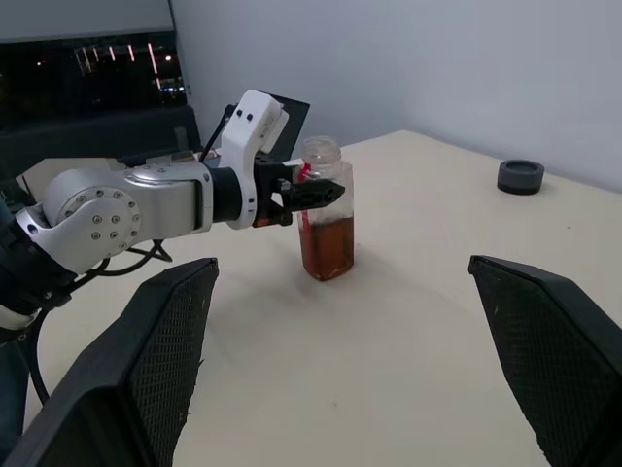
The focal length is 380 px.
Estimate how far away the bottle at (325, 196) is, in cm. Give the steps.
Real size ≈ 15.4 cm
Edges: (325, 136), (325, 280)
Size in the image = 280 − 136 = 144 px
Distance = focal length × real size / size in the image = 380 × 15.4 / 144 = 40.6 cm
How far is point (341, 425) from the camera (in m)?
0.279
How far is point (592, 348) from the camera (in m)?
0.061
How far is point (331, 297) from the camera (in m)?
0.402
